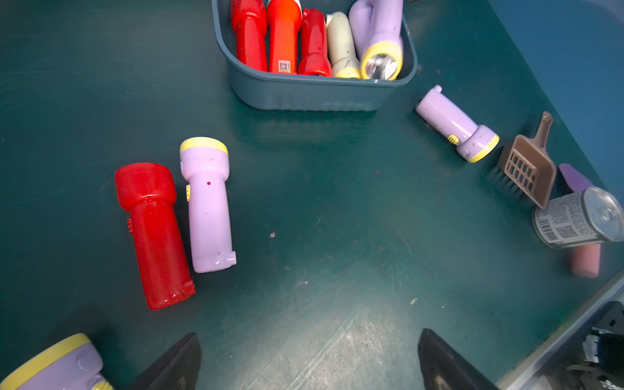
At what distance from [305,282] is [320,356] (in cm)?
7.0

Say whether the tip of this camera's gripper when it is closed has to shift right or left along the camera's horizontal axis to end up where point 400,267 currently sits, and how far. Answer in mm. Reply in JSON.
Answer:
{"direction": "right", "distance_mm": 113}

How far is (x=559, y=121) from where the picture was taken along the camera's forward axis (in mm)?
426

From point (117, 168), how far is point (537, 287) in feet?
1.81

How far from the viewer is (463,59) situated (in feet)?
1.31

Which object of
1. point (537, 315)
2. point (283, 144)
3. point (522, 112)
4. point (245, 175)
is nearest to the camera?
point (245, 175)

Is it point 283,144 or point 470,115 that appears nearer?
point 283,144

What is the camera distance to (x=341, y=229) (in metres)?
0.26

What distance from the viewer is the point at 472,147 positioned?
12.18 inches

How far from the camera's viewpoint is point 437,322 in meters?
0.26

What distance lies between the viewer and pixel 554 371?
0.28 metres

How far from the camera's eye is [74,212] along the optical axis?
0.20 m

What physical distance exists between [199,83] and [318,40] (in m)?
0.16

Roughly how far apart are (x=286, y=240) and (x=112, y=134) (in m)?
0.21

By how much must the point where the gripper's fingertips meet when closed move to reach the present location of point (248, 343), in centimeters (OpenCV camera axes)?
(-5.9, 7.8, 11.7)

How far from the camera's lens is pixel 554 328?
0.997 feet

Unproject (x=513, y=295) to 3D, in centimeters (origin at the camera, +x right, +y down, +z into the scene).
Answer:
(28.2, 12.0, 30.0)

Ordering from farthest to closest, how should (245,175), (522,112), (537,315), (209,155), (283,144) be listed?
1. (522,112)
2. (537,315)
3. (283,144)
4. (245,175)
5. (209,155)

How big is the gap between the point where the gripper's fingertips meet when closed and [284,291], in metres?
0.14

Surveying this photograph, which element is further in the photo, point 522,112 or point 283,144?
point 522,112

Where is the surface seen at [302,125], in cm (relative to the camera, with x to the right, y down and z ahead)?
(-0.9, -9.3, 28.5)

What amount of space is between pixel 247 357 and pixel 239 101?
26.5 centimetres

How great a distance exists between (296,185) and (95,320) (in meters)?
0.22

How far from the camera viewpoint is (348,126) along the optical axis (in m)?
0.30

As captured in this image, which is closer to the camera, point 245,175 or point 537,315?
point 245,175

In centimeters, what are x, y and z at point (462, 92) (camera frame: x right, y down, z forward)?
(26.6, -17.8, 37.7)

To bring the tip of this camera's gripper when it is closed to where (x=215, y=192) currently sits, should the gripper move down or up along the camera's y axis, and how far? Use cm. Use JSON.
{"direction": "up", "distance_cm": 5.9}
